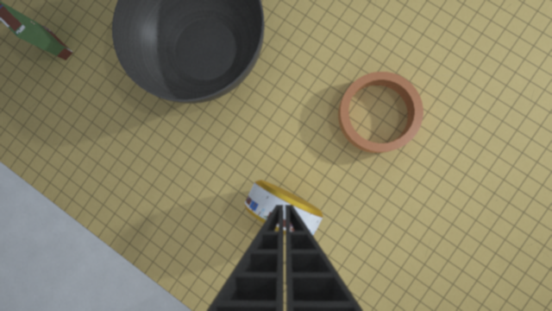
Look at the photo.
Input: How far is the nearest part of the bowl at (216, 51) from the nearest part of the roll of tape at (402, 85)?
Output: 11 centimeters
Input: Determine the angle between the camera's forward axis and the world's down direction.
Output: 6°
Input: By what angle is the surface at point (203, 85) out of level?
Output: 39°
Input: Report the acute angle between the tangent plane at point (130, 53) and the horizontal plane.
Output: 72°
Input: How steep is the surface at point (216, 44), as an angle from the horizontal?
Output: 0°
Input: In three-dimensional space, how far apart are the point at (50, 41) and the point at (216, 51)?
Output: 20 centimeters
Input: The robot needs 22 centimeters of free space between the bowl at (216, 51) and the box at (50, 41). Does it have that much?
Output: No
